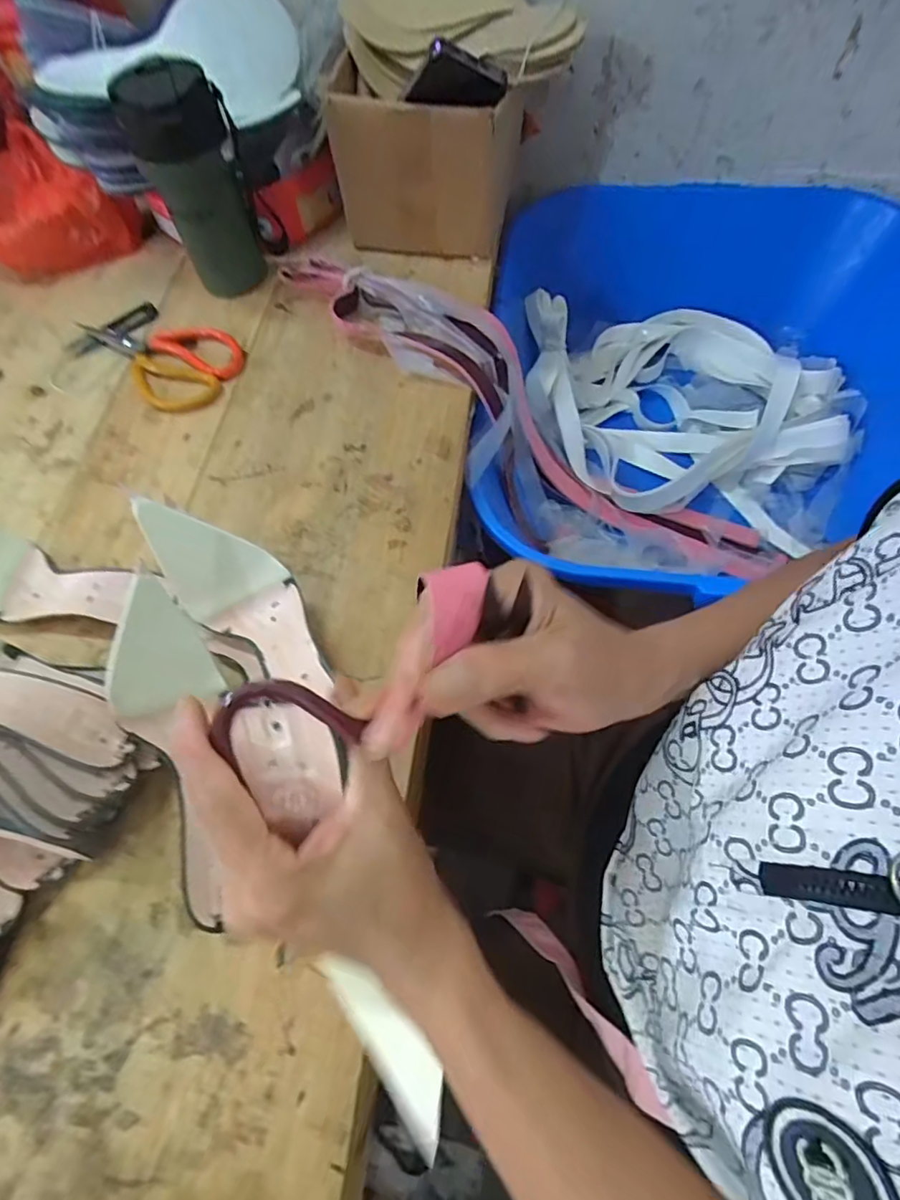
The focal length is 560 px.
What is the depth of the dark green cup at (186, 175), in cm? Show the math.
Edge pixels: (145, 61), (257, 286)
Real span across the view ≈ 25.0 cm
Apparent span = √((257 − 145)² + (286 − 61)²) = 251 px
Distance = focal length × real span ÷ apparent span = 560 × 25.0 ÷ 251 = 55.8 cm
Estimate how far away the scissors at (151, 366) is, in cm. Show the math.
Edge pixels: (84, 335), (237, 341)
Real span across the view ≈ 15.9 cm
Apparent span = √((237 − 84)² + (341 − 335)²) = 153 px
Distance = focal length × real span ÷ apparent span = 560 × 15.9 ÷ 153 = 58.2 cm
